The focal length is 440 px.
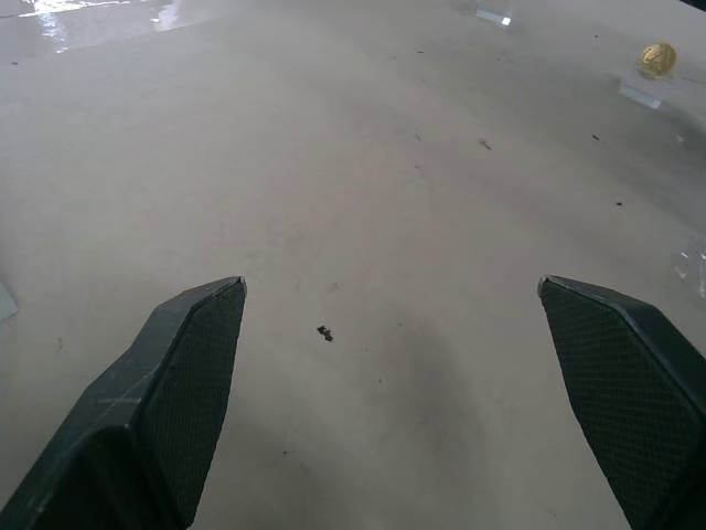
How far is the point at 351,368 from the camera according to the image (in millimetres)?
125

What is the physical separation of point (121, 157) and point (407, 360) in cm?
12.5

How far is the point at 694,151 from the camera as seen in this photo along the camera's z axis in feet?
0.896

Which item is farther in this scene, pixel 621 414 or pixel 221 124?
pixel 221 124

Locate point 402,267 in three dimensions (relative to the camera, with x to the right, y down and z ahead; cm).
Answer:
(1.8, 0.1, 15.4)

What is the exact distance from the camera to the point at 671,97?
32.3cm

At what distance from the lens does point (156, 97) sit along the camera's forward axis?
185 millimetres

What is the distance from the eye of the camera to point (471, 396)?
125mm

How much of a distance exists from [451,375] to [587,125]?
8.31 inches

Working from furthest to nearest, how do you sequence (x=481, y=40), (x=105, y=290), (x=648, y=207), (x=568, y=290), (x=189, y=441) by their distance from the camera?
1. (x=481, y=40)
2. (x=648, y=207)
3. (x=105, y=290)
4. (x=568, y=290)
5. (x=189, y=441)

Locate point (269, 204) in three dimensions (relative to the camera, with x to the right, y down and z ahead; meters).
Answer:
(-0.030, -0.022, 0.160)

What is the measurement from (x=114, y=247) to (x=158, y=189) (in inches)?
1.17

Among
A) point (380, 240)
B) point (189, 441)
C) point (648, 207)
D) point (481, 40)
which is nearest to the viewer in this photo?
point (189, 441)

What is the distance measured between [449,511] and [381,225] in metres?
0.097

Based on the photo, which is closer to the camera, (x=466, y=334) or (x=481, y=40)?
(x=466, y=334)

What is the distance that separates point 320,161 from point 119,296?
0.312 ft

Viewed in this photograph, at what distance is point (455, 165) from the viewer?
0.199 metres

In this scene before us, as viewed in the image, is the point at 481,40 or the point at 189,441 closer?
the point at 189,441

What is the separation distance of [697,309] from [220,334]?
7.28 inches

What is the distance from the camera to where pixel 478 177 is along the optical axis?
19.6 cm

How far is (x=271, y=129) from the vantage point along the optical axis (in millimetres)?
188

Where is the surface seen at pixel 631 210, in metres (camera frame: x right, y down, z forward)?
(0.136, -0.027, 0.209)

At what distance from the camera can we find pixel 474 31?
1.067 ft
